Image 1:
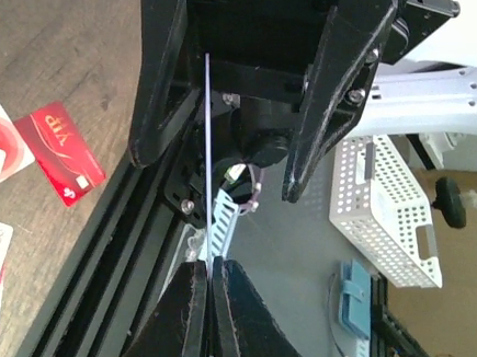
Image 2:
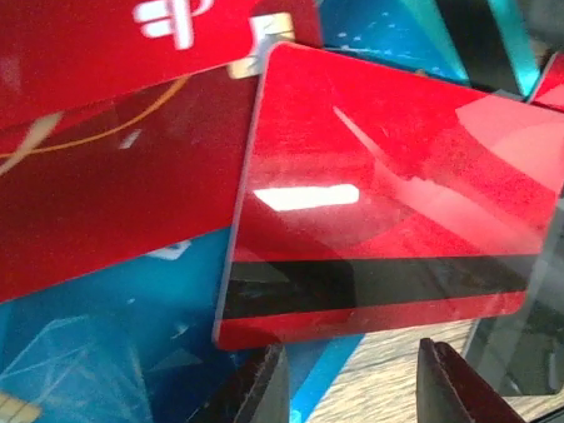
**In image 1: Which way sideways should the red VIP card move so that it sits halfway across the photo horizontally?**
right

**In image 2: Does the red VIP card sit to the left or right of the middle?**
right

